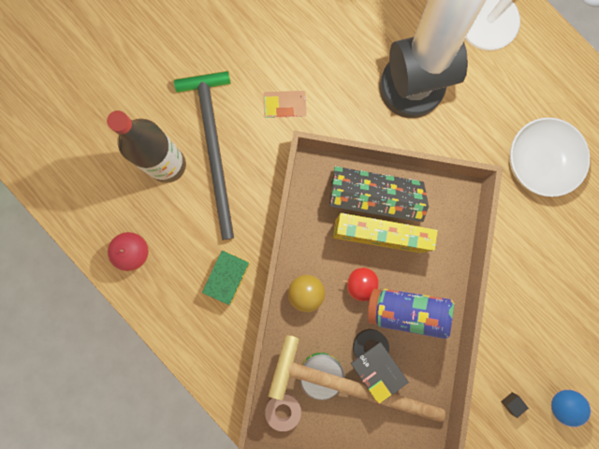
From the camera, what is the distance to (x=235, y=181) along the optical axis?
1.02 metres

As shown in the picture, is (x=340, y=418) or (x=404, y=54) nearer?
(x=404, y=54)

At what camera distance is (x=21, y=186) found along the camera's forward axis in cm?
101.4

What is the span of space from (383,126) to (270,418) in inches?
24.12

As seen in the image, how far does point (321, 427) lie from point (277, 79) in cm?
69.3

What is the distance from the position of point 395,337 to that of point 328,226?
253 millimetres

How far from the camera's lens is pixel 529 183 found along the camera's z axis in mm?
1026

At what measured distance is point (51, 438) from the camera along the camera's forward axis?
1772 millimetres

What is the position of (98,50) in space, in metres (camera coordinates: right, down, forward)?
(-0.409, -0.353, 1.042)

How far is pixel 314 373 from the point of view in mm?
918

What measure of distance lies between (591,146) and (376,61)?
472 millimetres

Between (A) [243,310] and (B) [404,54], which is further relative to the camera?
(A) [243,310]

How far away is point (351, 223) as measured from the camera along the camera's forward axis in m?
0.93

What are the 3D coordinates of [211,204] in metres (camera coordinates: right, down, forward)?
(-0.174, -0.040, 1.019)

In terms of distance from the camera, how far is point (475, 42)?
104.8 centimetres

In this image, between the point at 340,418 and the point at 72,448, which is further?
the point at 72,448

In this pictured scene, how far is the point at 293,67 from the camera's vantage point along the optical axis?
104.8 cm
